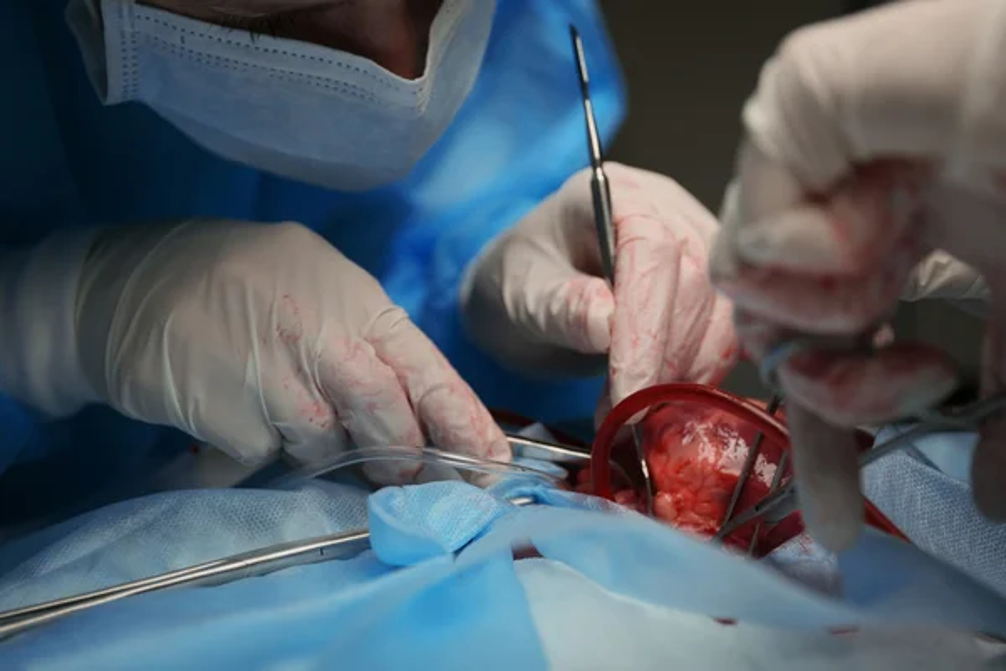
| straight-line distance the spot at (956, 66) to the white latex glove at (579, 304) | 24 cm. |
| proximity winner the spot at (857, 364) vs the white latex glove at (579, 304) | The spot at (857, 364). |
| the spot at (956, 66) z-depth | 31 cm. |
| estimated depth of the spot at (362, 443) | 51 cm. |
